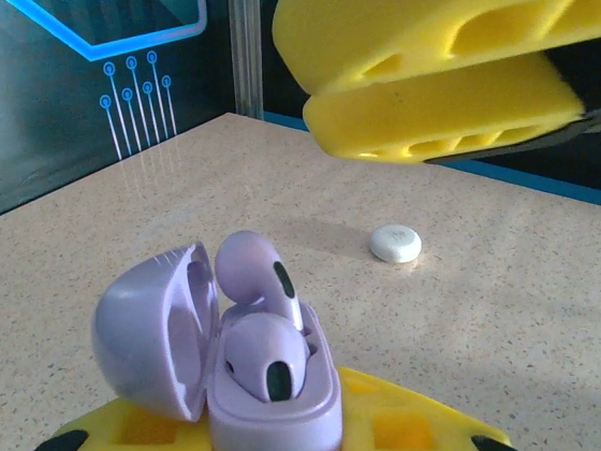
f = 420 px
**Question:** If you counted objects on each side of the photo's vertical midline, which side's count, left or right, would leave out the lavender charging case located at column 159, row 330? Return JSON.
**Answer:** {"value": "right"}

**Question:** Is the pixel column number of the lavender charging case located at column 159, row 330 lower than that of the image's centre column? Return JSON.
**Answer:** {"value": "yes"}

